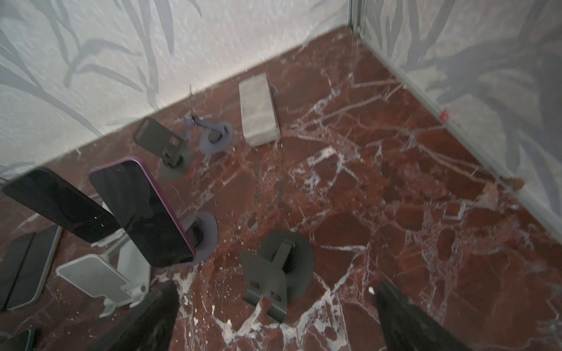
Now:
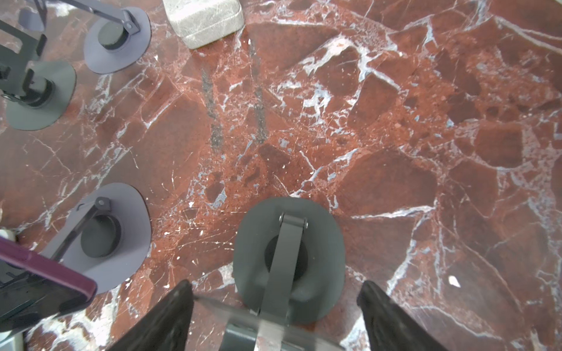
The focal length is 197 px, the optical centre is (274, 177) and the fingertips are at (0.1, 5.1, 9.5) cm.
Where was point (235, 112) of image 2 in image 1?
[268, 182]
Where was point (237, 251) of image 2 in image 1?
[258, 255]
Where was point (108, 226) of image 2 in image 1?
[196, 233]
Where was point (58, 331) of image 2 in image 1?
[165, 282]
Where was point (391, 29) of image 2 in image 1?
[358, 146]
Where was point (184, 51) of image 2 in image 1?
[248, 147]
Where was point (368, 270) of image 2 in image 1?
[324, 276]
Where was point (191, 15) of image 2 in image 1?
[253, 134]
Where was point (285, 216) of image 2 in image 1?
[284, 239]
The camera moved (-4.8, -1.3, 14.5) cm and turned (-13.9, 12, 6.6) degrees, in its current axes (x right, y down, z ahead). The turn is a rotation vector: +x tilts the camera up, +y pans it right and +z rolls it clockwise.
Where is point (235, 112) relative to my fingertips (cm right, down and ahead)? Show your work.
Same point in image 1: (268, 182)
Lens distortion: small, but non-square pixels can throw off triangulation
Depth ≈ 18.3 cm
Right of the camera ≈ -3.6 cm
Down from the camera ≈ -5.6 cm
From the fingertips = (right, down, depth) − fingertips = (-3.6, -5.6, 18.3) − (0.1, 5.1, 9.5) = (-3.7, -10.7, 8.8) cm
Between the fingers? no
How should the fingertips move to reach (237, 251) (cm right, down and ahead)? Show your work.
Same point in image 1: (258, 255)
Lens distortion: small, but non-square pixels can throw off triangulation
Depth ≈ 15.4 cm
Right of the camera ≈ -2.9 cm
Down from the camera ≈ 5.4 cm
From the fingertips = (right, down, depth) − fingertips = (-2.9, 5.4, 15.4) − (0.1, 5.1, 9.5) = (-3.0, 0.3, 5.9) cm
Between the fingers? no
